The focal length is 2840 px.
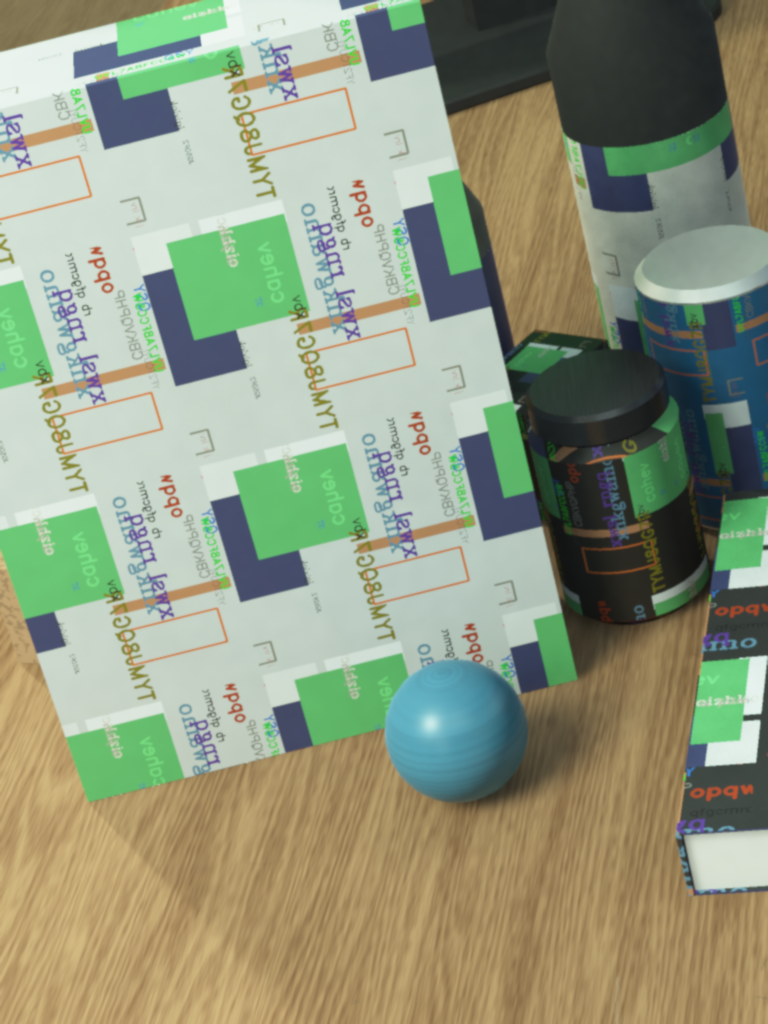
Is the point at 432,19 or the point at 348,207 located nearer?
the point at 348,207

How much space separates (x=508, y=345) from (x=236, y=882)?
1.076ft

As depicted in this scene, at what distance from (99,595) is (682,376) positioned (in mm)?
268

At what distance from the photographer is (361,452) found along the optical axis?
1117 millimetres

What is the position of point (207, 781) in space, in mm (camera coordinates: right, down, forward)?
(-73, 112, 1179)

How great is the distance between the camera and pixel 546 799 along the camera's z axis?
1116 millimetres

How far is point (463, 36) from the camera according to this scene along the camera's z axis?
1.80 metres

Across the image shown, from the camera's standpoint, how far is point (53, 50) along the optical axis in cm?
107.0

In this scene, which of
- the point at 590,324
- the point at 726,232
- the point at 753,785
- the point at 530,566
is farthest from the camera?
the point at 590,324

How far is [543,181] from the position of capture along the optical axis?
160.9cm

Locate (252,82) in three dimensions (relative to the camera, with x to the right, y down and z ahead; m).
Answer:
(-0.048, -0.157, 1.037)

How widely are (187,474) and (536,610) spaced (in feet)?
0.52

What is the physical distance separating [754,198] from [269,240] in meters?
0.53

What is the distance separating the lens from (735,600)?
3.778 feet

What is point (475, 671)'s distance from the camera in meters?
1.11

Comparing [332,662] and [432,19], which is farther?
[432,19]

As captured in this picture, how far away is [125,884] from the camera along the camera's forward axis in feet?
3.71

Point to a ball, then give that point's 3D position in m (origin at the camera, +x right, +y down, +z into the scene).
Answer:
(456, 731), at (0.028, 0.084, 1.091)
